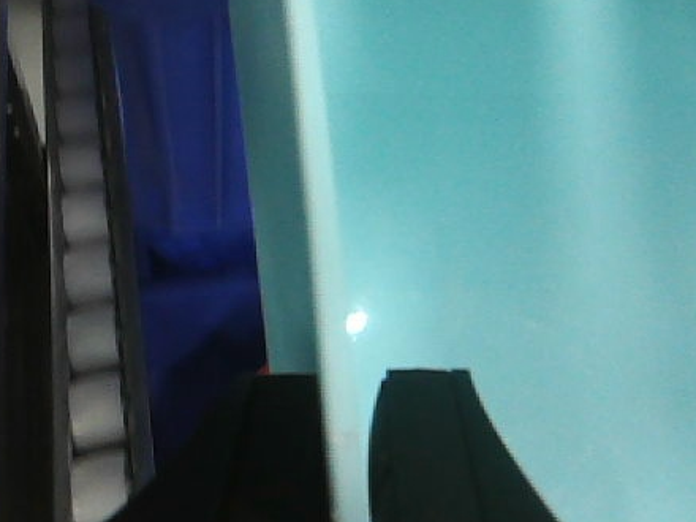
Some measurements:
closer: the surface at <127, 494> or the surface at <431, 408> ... the surface at <431, 408>
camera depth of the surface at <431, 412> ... 3.8 inches
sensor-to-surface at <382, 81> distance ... 8.7 inches
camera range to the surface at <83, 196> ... 16.4 inches
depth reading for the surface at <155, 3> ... 11.0 inches
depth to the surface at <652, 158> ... 9.2 inches
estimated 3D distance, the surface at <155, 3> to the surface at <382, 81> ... 4.3 inches
